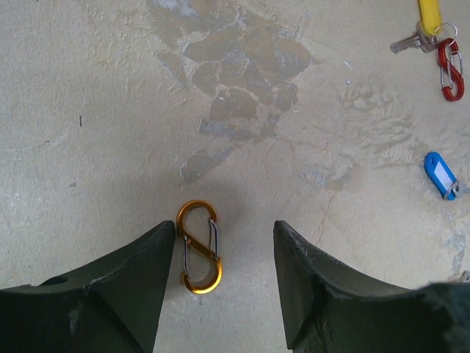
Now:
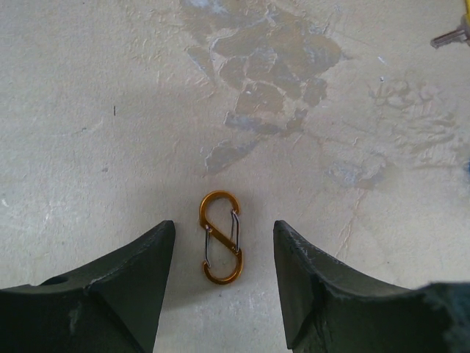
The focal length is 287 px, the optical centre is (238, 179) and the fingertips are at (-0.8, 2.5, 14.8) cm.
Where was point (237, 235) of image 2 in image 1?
[216, 243]
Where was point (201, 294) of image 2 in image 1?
[181, 304]
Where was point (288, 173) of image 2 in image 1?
[263, 178]
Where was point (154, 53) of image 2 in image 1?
[121, 58]
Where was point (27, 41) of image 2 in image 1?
out of view
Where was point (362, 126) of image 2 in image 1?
[331, 129]
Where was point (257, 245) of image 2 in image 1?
[235, 251]
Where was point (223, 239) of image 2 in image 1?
[202, 249]
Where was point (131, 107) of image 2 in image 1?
[99, 117]
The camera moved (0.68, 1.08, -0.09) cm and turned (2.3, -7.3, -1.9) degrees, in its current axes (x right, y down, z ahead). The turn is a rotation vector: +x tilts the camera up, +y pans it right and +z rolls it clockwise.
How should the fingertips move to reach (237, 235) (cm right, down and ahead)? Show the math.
In image 1: (216, 243)
Lens distortion: small
Without the rotation = (216, 243) rotated by (-2.3, 7.3, 1.9) degrees = (250, 255)
Disparity in y = 255 - 235 = 20 px
Pixels from centre = 255 - 179 = 76 px
Depth = (focal length * move down - pixels from centre * move ahead) / disparity = (287 * 1.08 - 76 * (-0.09)) / 20 = (309.96 - (-6.84)) / 20 = 316.8 / 20 = 15.8 cm
Right of the camera = (x - centre x) * depth / focal length = (237 - 238) * 15.8 / 287 = -0.1 cm
Down from the camera = (y - centre y) * depth / focal length = (235 - 179) * 15.8 / 287 = 3.1 cm
Offset = (right, down, depth) - fingertips = (-0.1, 3.1, 15.8) - (-0.8, 2.5, 14.8) = (0.7, 0.6, 1.0) cm
Between the fingers? maybe
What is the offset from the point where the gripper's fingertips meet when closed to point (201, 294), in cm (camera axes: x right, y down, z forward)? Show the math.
In image 1: (181, 304)
Lens distortion: small
Without the rotation = (181, 304) rotated by (-2.3, 7.3, 1.9) degrees = (213, 314)
Disparity in y = 314 - 294 = 20 px
Pixels from centre = 314 - 179 = 135 px
Depth = (focal length * move down - pixels from centre * move ahead) / disparity = (287 * 1.08 - 135 * (-0.09)) / 20 = (309.96 - (-12.15)) / 20 = 322.11 / 20 = 16.1 cm
Right of the camera = (x - centre x) * depth / focal length = (201 - 238) * 16.1 / 287 = -2.1 cm
Down from the camera = (y - centre y) * depth / focal length = (294 - 179) * 16.1 / 287 = 6.5 cm
Offset = (right, down, depth) - fingertips = (-2.1, 6.5, 16.1) - (-0.8, 2.5, 14.8) = (-1.3, 4.0, 1.3) cm
Between the fingers? no
